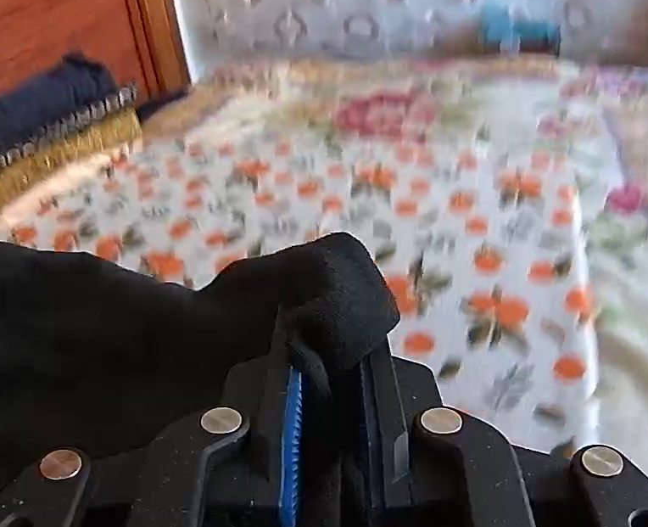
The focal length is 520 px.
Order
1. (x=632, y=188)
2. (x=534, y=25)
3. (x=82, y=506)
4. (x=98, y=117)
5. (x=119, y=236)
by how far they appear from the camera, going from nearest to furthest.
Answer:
1. (x=82, y=506)
2. (x=119, y=236)
3. (x=98, y=117)
4. (x=632, y=188)
5. (x=534, y=25)

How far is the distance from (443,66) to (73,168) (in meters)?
1.171

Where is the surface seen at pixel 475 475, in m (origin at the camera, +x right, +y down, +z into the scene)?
(0.020, 0.029, 0.067)

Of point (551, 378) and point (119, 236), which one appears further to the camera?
point (119, 236)

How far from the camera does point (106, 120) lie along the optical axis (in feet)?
1.976

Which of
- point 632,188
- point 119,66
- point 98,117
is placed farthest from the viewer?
point 119,66

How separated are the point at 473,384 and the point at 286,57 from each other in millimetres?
2243

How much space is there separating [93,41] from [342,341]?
4.697 feet

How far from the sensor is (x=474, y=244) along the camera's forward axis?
0.399 metres

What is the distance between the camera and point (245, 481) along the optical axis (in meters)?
0.072

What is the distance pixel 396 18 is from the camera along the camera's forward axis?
2022mm

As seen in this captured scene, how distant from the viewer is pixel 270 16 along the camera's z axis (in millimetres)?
2180

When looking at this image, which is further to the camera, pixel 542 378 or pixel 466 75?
pixel 466 75

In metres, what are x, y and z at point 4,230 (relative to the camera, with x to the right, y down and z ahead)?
(-0.361, -0.025, 0.526)

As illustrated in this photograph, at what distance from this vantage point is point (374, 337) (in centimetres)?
10.5

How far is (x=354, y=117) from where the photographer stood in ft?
4.115

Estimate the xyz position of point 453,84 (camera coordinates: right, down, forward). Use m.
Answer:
(0.347, -0.472, 1.340)

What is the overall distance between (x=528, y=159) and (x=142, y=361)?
0.430m

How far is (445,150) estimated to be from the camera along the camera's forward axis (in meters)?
0.525

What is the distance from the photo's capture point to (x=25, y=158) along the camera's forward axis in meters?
0.540

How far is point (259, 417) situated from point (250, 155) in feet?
1.681

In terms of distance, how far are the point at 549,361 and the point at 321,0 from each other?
6.946ft

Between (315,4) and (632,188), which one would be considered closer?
(632,188)
